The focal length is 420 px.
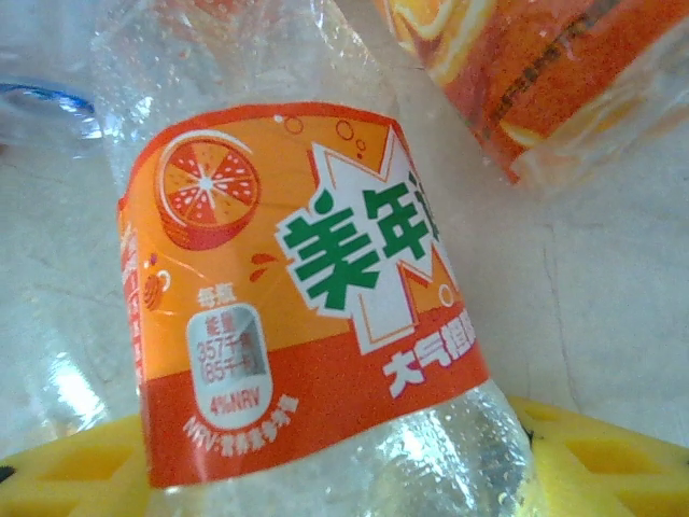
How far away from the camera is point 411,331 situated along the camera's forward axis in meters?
0.056

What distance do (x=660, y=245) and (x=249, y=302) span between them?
9.4cm

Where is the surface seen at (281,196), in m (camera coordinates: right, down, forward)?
(-0.007, -0.008, 0.054)

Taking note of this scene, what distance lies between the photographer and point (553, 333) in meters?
0.098

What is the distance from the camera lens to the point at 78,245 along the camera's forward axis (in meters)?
0.130

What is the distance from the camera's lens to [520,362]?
0.325ft

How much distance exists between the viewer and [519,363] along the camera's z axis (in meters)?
0.099

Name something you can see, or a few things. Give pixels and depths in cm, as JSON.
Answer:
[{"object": "orange-labelled bottle", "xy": [301, 302], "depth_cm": 5.2}]

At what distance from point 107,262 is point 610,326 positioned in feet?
0.448

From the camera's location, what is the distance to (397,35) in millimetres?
81

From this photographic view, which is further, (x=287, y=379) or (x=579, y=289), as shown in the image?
(x=579, y=289)

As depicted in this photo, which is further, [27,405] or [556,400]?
[27,405]

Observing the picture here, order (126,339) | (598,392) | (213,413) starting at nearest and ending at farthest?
(213,413) → (598,392) → (126,339)

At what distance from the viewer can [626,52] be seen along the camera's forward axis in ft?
0.153

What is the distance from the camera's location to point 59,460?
6.6 cm

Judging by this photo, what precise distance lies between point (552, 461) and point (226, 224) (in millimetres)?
59

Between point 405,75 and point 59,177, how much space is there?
111 millimetres

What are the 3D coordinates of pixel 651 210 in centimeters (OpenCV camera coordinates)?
(7.1, -1.1, 9.5)
